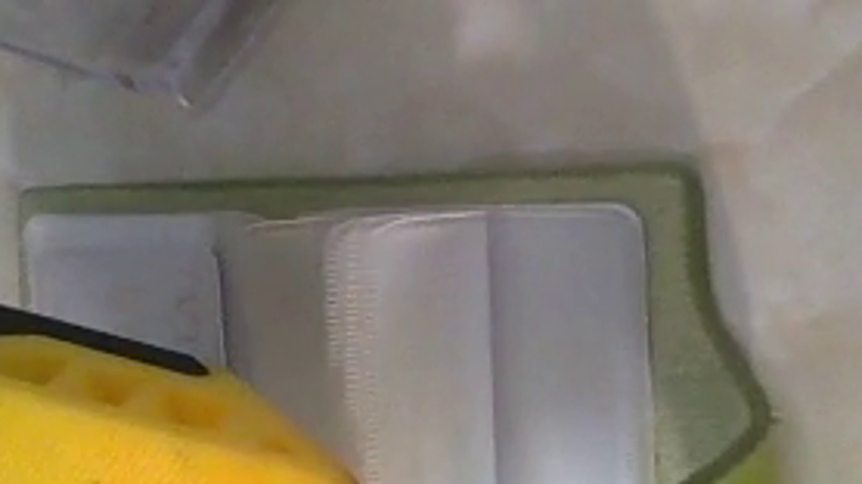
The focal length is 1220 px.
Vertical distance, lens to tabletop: 13.0 centimeters.
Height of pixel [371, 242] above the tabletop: 0.0 centimeters.
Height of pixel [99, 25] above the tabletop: 2.1 centimeters.
